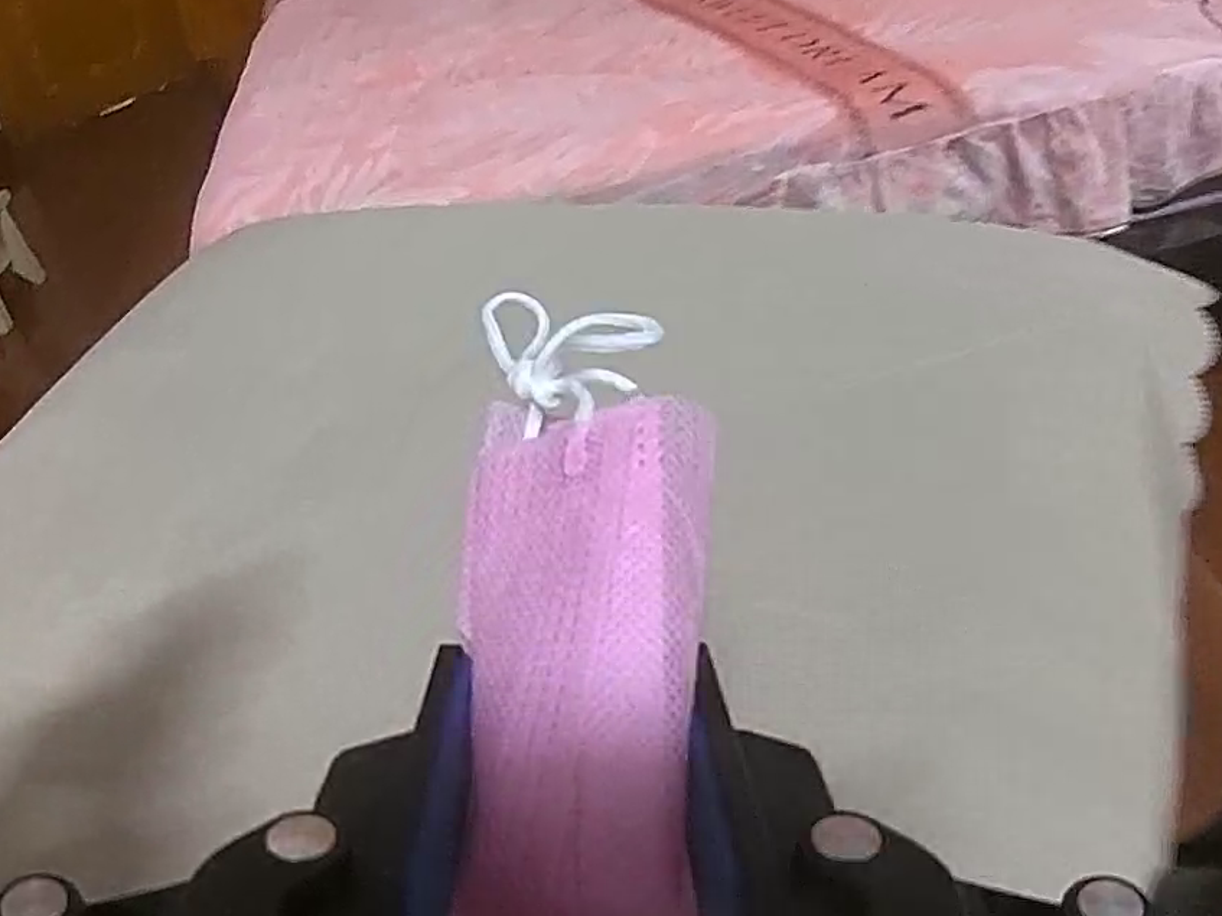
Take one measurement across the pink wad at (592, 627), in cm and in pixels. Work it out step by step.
Physical span: about 3.1 cm
Edges: (461, 622), (698, 632)
Span in the image = sqrt((698 - 461)^2 + (632 - 622)^2) = 237 px
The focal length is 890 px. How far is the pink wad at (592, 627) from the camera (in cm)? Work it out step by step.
Distance from the camera = focal length * physical span / span in the image = 890 * 3.1 / 237 = 11.6 cm
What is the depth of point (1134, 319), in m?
0.344
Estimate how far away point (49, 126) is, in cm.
316.2
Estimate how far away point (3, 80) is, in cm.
297.6
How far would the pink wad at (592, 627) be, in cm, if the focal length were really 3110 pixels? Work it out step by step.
Distance from the camera = focal length * physical span / span in the image = 3110 * 3.1 / 237 = 40.7 cm
